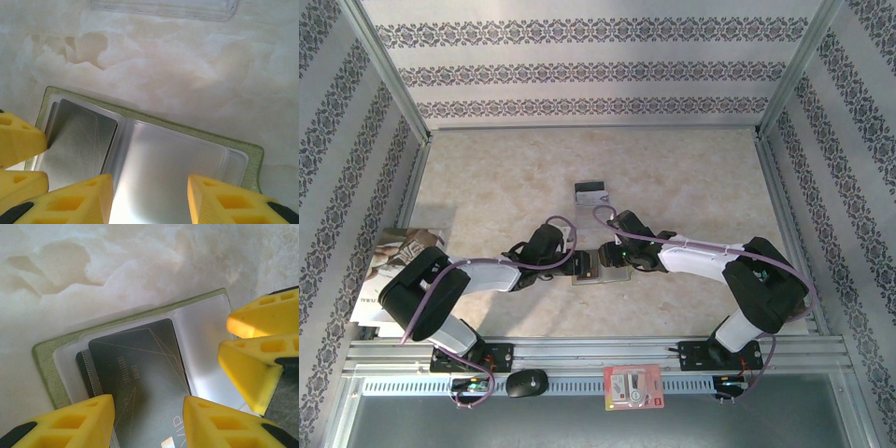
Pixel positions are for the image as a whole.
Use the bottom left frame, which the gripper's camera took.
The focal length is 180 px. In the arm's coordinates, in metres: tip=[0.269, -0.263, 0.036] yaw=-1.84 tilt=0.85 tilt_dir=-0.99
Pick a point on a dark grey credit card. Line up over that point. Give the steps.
Dark grey credit card: at (135, 364)
Going straight down, the gripper lands at: (126, 398)
Error right in the image ≈ 0.006 m
Error up in the image ≈ 0.020 m
Image right, in the arm's axes = (cos(yaw), sin(yaw)) = (cos(-1.84), sin(-1.84)) = (-0.266, -0.964)
Image up, in the arm's axes = (-sin(yaw), cos(yaw)) = (0.964, -0.266)
Move = error right × image right + error up × image up = 0.006 × (-0.266, -0.964) + 0.020 × (0.964, -0.266) = (0.018, -0.011) m
New position = tip + move = (0.269, -0.263) + (0.018, -0.011) = (0.287, -0.274) m
Distance to move = √(0.018² + (-0.011)²) = 0.021 m
Already lined up (within 0.02 m)? 0.021 ≥ 0.02, so no
